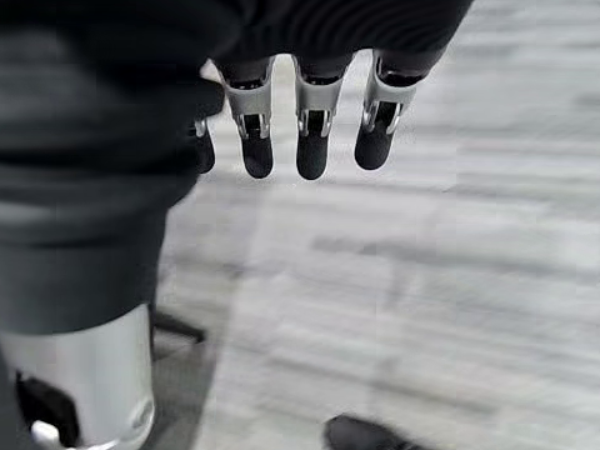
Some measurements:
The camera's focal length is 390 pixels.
Relative to the camera, the point at (375, 381) sits at a depth of 0.583 m.
The camera depth at the point at (281, 441) is 0.574 m.
The depth of the point at (139, 225) is 0.066 m.
Measured from the camera, the closer of the point at (44, 270) and the point at (569, 371) is the point at (44, 270).
Between the point at (556, 436) and the point at (255, 406), the one lying at greater depth is the point at (255, 406).
Measured in 3D, the distance from the point at (569, 371) to the point at (44, 270) is 0.658 m.
Between the point at (139, 225) and the point at (556, 436), the distance is 0.638 m.
From the point at (281, 441) to the point at (255, 406) it is 0.066 m.
